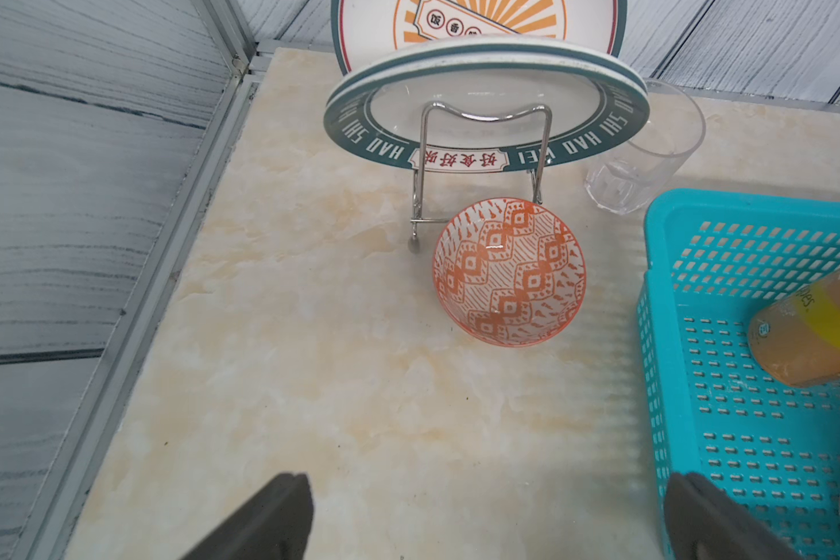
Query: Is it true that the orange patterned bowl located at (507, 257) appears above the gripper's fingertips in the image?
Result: yes
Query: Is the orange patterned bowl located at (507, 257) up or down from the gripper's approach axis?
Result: down
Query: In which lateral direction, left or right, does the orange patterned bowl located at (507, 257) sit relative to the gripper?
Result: right
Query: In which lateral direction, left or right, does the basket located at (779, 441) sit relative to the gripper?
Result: right
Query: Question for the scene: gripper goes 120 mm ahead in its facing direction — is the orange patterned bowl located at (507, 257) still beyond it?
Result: yes
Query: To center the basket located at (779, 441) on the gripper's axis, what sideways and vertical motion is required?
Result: right by 239 mm, then down by 166 mm
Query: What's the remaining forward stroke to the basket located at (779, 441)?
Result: ~151 mm
